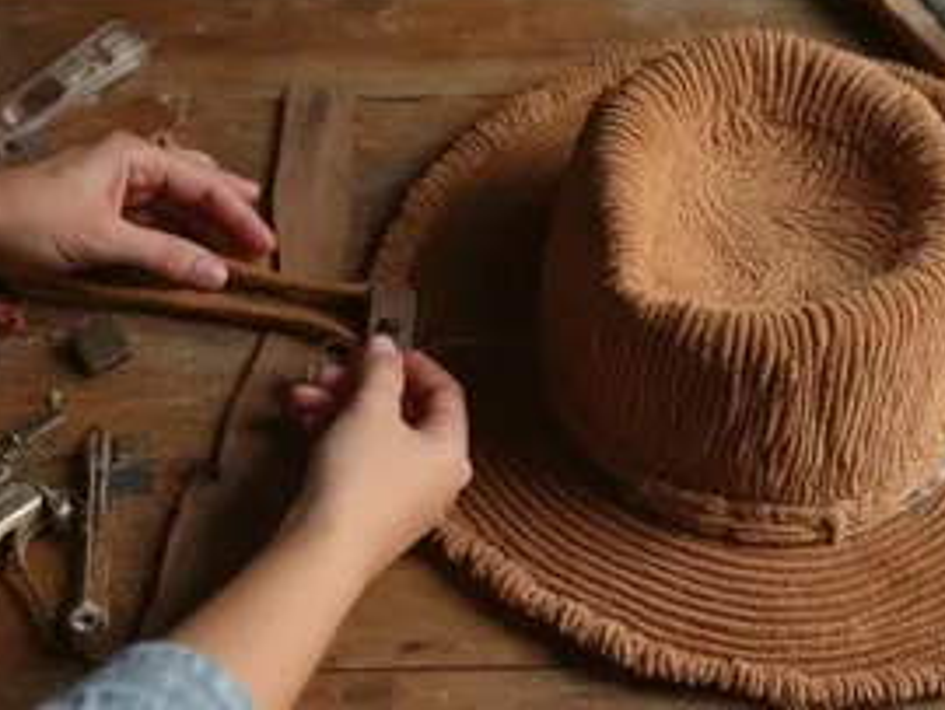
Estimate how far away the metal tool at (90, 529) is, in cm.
117.9
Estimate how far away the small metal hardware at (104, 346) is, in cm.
128.7
